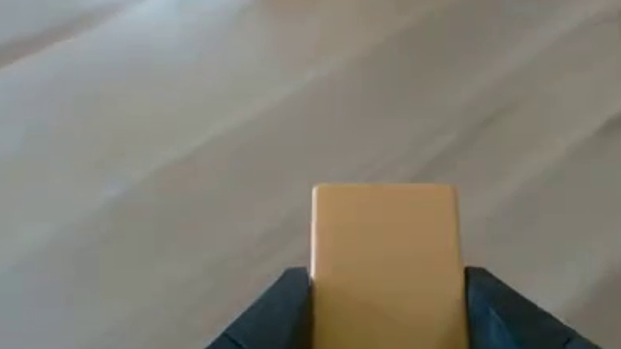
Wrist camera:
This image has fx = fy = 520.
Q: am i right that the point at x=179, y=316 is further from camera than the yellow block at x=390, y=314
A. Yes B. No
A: A
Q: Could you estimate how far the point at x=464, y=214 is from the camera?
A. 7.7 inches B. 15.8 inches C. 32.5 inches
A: A
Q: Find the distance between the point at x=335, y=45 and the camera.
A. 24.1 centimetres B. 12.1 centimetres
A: A
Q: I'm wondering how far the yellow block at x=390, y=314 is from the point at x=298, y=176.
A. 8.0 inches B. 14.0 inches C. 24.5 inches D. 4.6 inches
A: D
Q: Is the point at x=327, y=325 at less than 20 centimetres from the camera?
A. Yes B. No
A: A
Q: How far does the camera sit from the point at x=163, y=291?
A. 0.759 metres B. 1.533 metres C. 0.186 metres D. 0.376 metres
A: C
